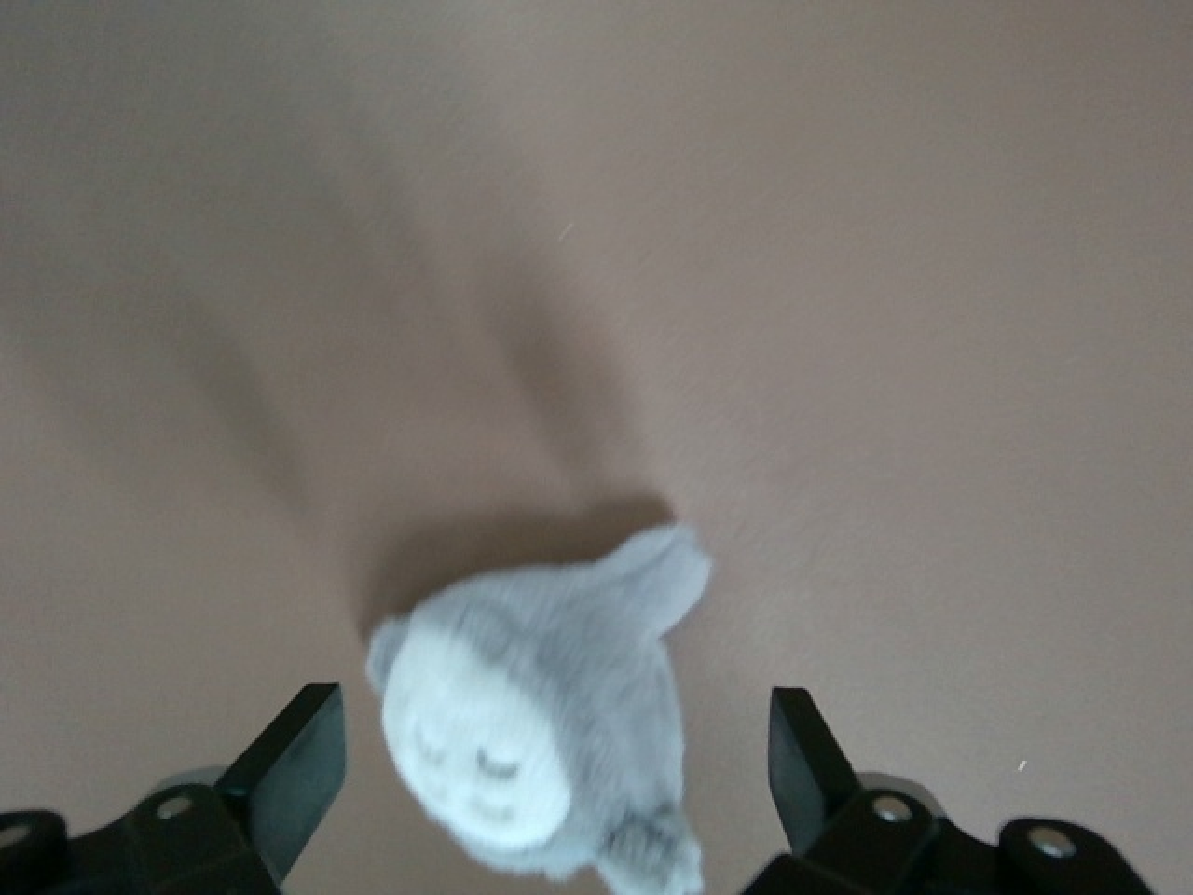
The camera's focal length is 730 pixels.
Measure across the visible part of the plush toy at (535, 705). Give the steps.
True size ≈ 8.4 cm
Opposite edges: (380, 702), (680, 709)
Size in the image = √((680 - 380)² + (709 - 702)²) = 300 px
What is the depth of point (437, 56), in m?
0.198
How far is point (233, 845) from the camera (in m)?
0.091
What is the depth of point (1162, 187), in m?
0.234
